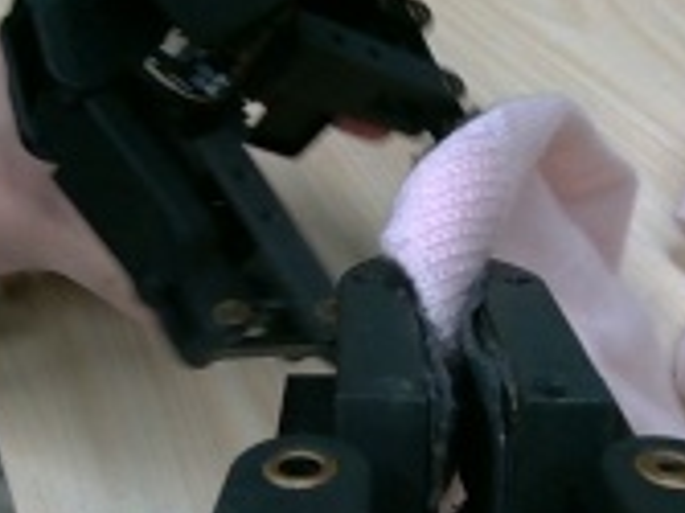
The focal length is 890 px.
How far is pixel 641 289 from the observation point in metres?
0.248

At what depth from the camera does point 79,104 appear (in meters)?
0.171

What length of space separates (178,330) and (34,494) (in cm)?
9.7

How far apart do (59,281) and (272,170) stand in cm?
7.9

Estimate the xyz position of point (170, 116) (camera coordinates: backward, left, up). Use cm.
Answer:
(-17.9, 3.4, 2.8)

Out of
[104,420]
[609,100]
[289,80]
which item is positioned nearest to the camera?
[289,80]

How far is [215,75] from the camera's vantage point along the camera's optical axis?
0.183 metres

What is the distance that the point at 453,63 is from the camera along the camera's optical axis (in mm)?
320

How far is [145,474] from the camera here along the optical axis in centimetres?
24.2

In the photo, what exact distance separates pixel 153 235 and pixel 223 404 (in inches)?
3.57

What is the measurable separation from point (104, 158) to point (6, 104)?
4.8cm

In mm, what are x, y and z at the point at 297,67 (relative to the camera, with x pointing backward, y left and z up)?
(-202, 10, 42)

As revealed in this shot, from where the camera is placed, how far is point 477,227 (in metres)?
0.104

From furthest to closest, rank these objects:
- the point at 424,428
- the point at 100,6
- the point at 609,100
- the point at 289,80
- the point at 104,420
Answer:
1. the point at 609,100
2. the point at 104,420
3. the point at 289,80
4. the point at 100,6
5. the point at 424,428

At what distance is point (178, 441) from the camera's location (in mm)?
246

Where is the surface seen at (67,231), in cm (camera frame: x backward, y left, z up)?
(-21.3, 6.5, 0.6)

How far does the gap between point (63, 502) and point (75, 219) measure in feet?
0.273

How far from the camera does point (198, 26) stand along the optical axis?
0.159 metres

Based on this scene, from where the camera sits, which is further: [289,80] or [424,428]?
[289,80]

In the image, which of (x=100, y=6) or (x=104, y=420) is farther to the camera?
(x=104, y=420)

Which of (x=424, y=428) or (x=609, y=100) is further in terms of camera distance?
(x=609, y=100)

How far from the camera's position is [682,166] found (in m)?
0.273
